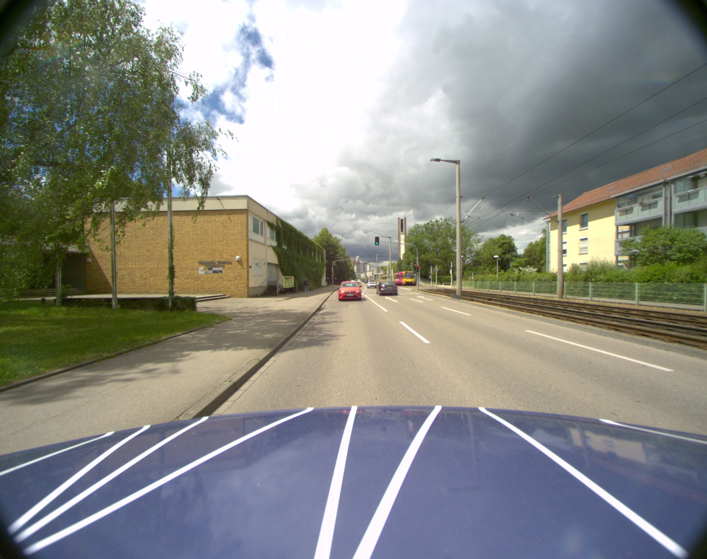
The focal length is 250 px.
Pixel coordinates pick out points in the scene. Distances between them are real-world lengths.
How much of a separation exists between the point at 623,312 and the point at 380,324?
38.7 ft

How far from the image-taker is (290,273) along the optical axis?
97.7 feet

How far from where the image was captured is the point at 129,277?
2050cm

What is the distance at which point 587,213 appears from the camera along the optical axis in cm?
2642

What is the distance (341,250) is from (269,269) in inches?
1377

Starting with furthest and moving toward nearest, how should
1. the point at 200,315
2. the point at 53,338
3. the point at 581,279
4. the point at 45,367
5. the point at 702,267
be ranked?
the point at 581,279 > the point at 702,267 > the point at 200,315 > the point at 53,338 > the point at 45,367

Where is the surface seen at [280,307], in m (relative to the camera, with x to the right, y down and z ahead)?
(-4.38, 1.47, 14.59)

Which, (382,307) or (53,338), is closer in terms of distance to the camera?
(53,338)

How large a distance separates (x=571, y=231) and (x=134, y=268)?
43.5 m

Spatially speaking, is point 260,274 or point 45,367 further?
point 260,274

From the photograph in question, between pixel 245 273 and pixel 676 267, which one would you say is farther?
pixel 245 273

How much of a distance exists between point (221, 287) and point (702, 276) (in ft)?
92.9

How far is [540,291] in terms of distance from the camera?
2232 centimetres

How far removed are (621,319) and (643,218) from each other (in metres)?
17.1

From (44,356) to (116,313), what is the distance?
6.81m

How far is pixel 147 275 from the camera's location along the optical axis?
2047 cm

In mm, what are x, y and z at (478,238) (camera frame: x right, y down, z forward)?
(32043, -11274, 64494)

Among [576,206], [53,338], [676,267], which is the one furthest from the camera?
[576,206]

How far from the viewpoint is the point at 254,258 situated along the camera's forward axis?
2124cm

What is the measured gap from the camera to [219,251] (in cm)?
2010

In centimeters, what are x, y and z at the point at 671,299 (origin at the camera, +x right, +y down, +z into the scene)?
(1616, 85, 1267)

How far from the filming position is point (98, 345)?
5.57 meters

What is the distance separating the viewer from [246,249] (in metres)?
20.0
